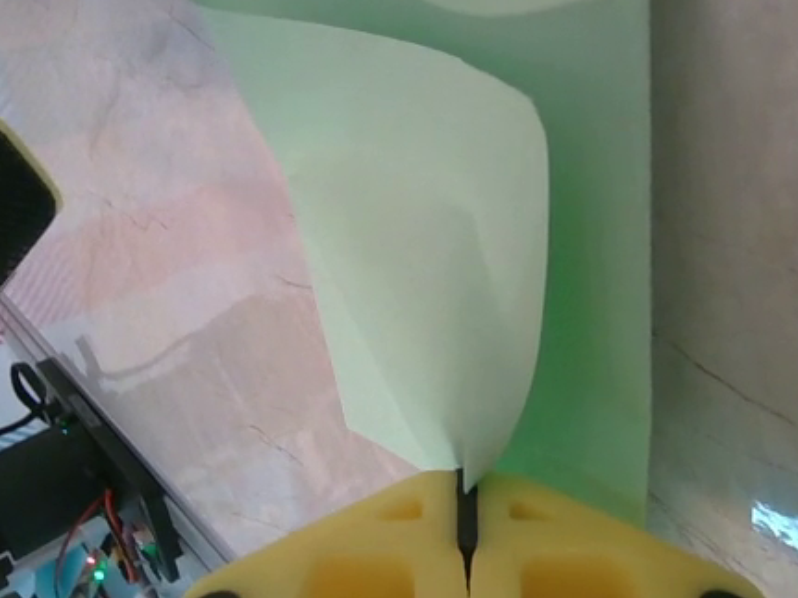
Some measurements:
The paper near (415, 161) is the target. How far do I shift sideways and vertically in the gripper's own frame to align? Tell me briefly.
It's 0.008 m left and 0.035 m up.

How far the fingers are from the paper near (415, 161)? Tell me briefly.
0.049 m.

